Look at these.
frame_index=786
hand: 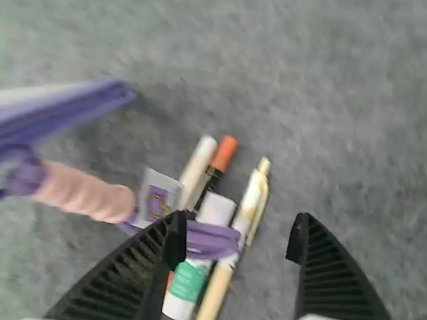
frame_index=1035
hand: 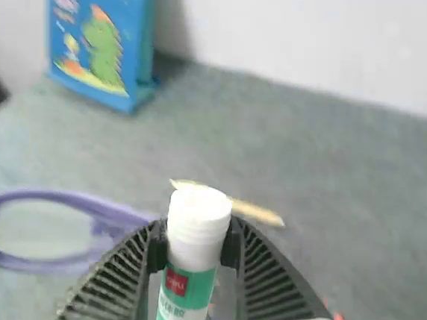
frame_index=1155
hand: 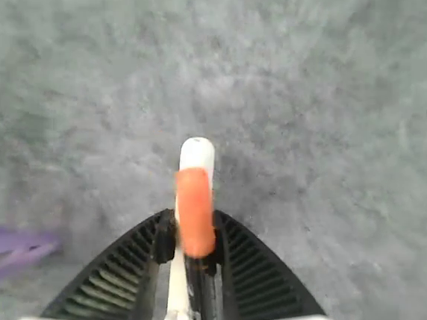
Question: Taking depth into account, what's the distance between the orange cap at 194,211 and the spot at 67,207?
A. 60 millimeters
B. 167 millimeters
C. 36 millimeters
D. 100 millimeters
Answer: A.

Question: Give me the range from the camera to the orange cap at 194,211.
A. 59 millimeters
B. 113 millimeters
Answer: B.

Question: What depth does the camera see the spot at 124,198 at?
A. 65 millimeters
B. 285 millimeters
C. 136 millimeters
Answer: C.

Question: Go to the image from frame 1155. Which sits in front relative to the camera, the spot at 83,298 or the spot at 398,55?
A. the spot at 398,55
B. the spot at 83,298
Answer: B.

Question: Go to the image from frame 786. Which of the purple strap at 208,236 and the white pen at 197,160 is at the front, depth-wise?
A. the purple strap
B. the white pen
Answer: A.

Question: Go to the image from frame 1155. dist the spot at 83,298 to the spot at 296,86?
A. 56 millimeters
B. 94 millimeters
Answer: B.

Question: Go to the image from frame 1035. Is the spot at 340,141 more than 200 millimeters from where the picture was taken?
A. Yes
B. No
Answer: A.

